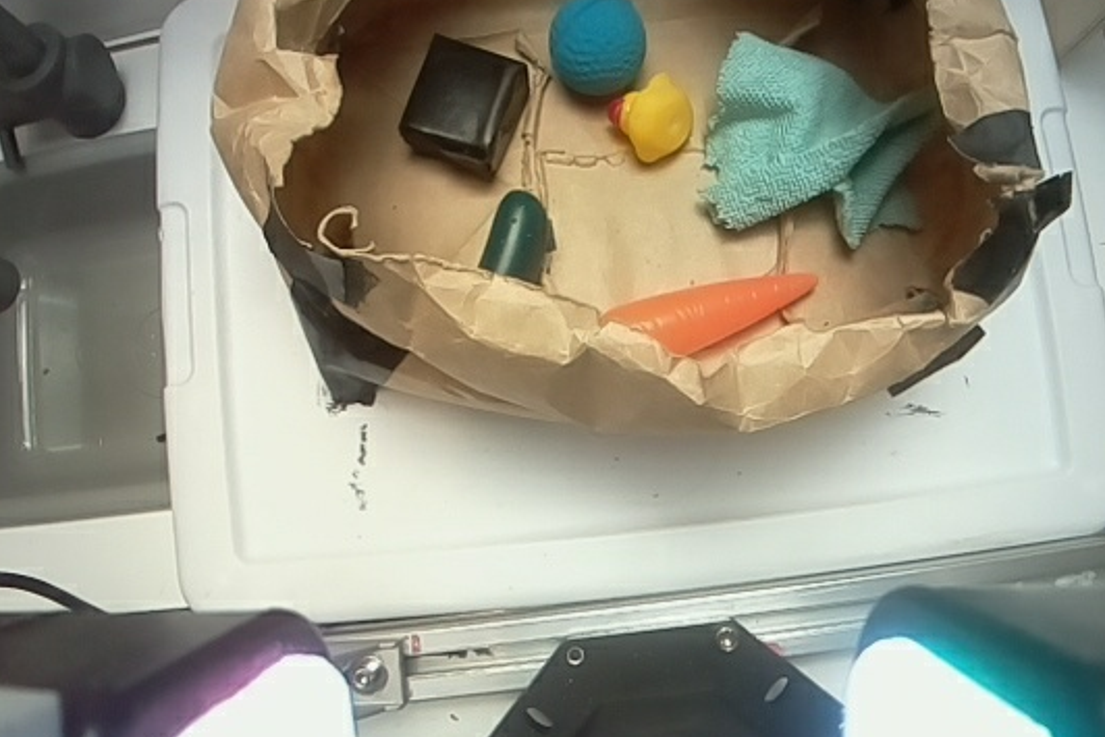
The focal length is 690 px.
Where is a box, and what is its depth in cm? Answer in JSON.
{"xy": [464, 102], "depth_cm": 28.1}
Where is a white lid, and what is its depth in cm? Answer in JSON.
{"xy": [630, 474], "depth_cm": 29.5}
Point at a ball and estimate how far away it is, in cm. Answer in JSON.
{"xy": [599, 42], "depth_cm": 27.2}
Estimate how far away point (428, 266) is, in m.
0.189
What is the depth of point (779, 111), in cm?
27.7
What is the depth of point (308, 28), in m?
0.211
